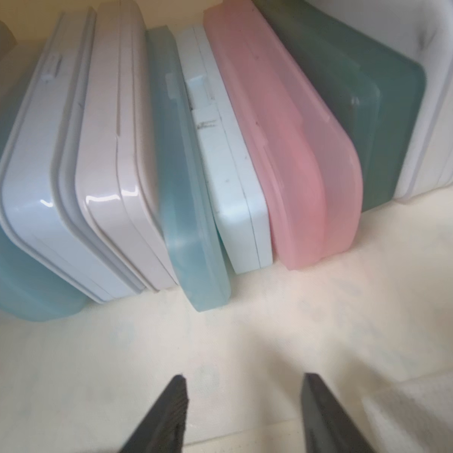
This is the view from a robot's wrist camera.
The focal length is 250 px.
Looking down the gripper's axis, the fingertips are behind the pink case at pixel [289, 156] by 5.9 cm.
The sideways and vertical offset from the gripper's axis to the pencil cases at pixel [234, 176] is 0.7 cm to the left and 5.7 cm up.
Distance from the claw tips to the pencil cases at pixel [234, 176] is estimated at 8.6 cm.
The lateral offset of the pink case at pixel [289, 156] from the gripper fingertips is 2.0 cm to the right.
